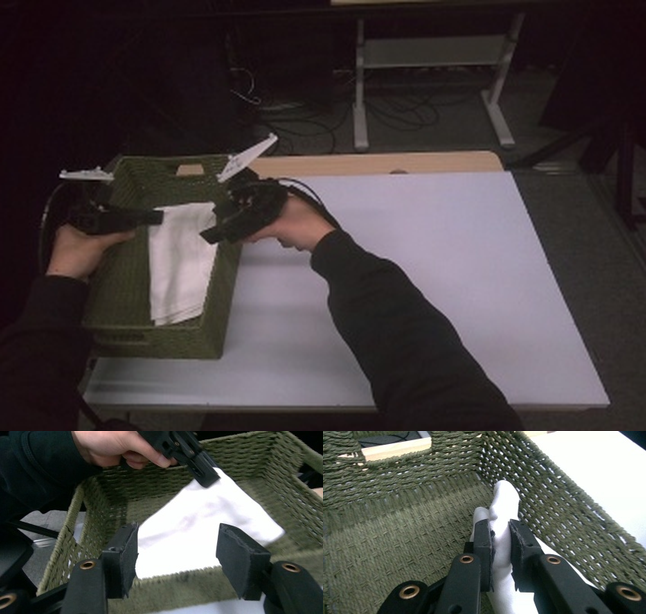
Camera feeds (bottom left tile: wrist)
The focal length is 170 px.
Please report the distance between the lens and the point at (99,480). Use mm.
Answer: 347 mm
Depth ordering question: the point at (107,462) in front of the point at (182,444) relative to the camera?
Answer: No
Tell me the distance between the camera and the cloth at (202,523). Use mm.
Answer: 224 mm
